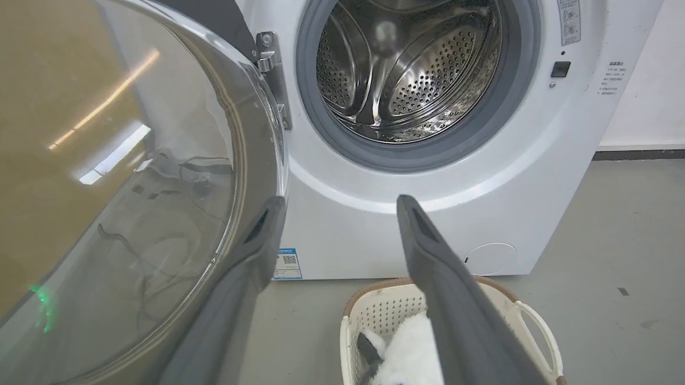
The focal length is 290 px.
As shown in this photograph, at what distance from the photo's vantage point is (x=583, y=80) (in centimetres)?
38.4

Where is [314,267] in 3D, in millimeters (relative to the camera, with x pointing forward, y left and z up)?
(643, 62, -170)

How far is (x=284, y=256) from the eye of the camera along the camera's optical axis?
622 mm

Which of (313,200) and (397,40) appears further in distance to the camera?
(397,40)

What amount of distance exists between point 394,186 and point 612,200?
841mm

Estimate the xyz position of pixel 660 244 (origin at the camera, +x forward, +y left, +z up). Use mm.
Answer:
(708, -857, -140)

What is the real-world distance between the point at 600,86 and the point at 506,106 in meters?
0.126

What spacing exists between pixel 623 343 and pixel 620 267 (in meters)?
0.222

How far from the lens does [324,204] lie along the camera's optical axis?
0.528 meters

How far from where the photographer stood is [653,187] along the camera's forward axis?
0.891 metres

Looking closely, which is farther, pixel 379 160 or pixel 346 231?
pixel 346 231

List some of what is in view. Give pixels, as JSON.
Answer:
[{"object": "door", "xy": [112, 189]}]

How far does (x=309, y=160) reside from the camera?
49.1 cm

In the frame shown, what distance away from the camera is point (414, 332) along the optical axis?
0.470 meters

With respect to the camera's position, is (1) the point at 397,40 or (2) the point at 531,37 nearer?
(2) the point at 531,37

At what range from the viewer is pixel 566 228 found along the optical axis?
780 millimetres

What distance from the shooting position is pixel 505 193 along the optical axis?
19.70 inches

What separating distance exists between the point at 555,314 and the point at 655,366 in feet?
0.605
